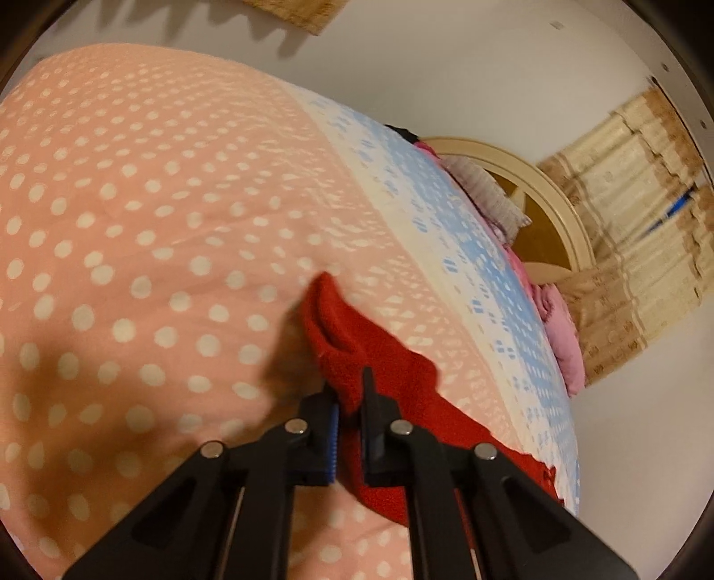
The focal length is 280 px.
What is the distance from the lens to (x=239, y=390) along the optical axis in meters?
0.100

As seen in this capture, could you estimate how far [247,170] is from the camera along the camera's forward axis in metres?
0.167

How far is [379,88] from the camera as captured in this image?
1.435m

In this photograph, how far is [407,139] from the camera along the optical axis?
1421 millimetres

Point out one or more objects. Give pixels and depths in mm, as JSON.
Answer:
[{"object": "bed cover", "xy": [133, 200], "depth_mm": 97}]

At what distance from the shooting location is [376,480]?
0.201ft

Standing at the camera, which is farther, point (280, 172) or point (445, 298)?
point (445, 298)

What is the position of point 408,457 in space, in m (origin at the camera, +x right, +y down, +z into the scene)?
(0.016, 0.040, 0.064)

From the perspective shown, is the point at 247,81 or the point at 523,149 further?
the point at 523,149

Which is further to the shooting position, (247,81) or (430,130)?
(430,130)

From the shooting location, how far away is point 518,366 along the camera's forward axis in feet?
1.290

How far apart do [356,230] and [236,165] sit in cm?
11.3

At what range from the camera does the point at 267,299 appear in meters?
0.131

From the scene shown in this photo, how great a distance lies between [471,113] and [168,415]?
6.603 ft

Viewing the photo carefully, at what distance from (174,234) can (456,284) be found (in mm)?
328

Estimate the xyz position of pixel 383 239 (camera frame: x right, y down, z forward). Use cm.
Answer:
(3.5, -6.5, 26.2)

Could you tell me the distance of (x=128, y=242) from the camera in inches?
3.52

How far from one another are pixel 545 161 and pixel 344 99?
1.343 meters
